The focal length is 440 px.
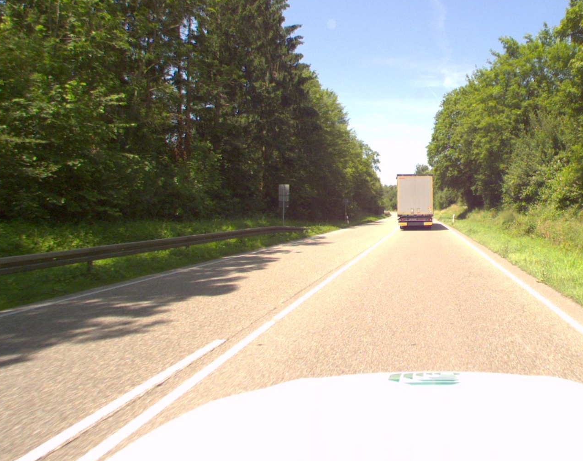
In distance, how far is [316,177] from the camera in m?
42.9

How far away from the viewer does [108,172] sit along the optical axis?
65.1ft

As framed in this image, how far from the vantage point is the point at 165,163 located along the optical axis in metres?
25.9

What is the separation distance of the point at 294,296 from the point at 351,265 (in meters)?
4.37

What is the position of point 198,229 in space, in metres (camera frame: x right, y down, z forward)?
(-3.85, -0.11, 22.17)

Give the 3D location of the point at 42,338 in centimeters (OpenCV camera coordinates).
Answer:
(-287, 127, 662)

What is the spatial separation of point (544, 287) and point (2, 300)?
31.4ft

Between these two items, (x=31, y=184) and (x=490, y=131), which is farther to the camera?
(x=490, y=131)

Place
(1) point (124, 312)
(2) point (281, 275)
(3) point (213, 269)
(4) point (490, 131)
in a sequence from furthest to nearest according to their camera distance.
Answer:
(4) point (490, 131), (3) point (213, 269), (2) point (281, 275), (1) point (124, 312)

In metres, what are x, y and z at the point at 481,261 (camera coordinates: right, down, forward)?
(5.50, 0.93, 11.98)

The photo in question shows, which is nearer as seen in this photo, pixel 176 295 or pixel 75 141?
pixel 176 295

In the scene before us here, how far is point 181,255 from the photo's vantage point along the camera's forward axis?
14679mm

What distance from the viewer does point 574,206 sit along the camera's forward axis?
1840 centimetres

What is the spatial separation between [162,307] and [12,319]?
1.94 m

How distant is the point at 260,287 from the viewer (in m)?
9.36

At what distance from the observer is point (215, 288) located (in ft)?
32.5

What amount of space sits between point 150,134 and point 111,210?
6.72m

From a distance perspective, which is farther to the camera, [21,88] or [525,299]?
[21,88]

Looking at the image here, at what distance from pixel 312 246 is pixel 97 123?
8.79 metres

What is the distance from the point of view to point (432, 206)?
95.3 ft

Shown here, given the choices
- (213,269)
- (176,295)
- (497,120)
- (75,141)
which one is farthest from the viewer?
(497,120)

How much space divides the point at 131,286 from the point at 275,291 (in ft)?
11.5

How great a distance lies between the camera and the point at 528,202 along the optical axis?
2651cm
